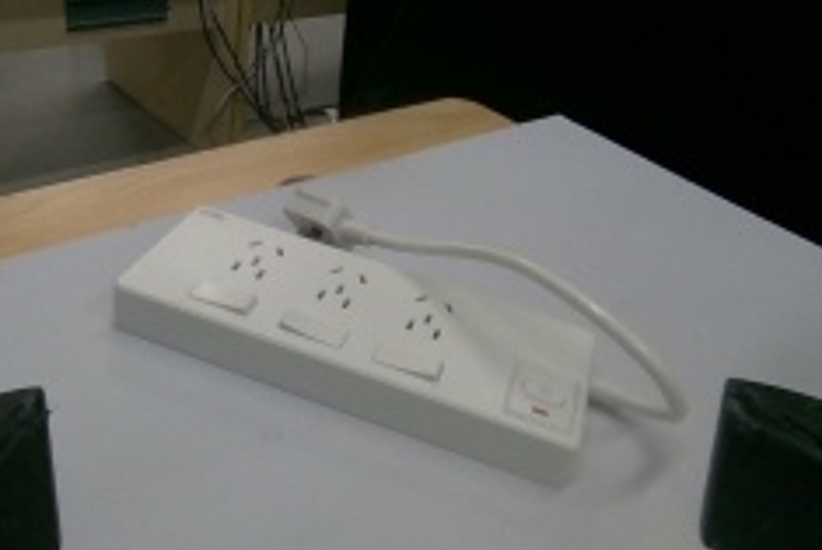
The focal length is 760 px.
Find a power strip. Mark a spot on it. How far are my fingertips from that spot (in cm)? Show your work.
Where the fingertips would meet: pixel (366, 425), depth ~ 11.4 cm
Power strip: pixel (445, 366), depth ~ 32.9 cm
Forward = object depth - fingertip depth = 32.9 - 11.4 = 21.5 cm
Right of the fingertips ~ 5.3 cm
Down from the fingertips ~ -1.2 cm
Total distance = sqrt(forward**2 + right**2 + down**2) = sqrt(21.5**2 + 5.3**2 + (-1.2)**2) = 22.2 cm
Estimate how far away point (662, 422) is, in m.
0.358
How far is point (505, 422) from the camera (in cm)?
30.8
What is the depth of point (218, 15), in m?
1.583
